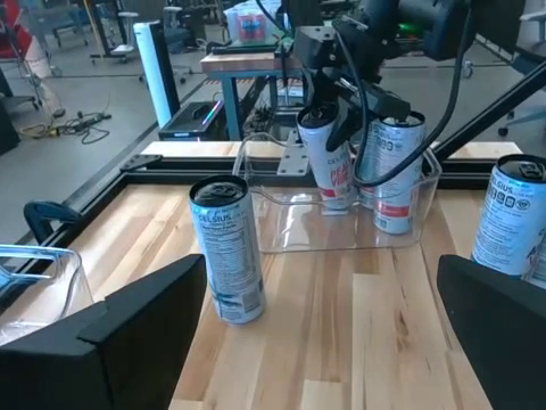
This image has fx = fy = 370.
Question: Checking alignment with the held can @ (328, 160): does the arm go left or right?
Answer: Right, that's it.

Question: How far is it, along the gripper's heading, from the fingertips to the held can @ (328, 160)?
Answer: 38.2 cm or so.

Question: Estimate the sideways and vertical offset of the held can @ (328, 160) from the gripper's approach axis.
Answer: Move the gripper 3.4 cm right and 5.1 cm down.

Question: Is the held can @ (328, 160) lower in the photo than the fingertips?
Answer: No.

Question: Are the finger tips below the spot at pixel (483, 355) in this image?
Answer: No.

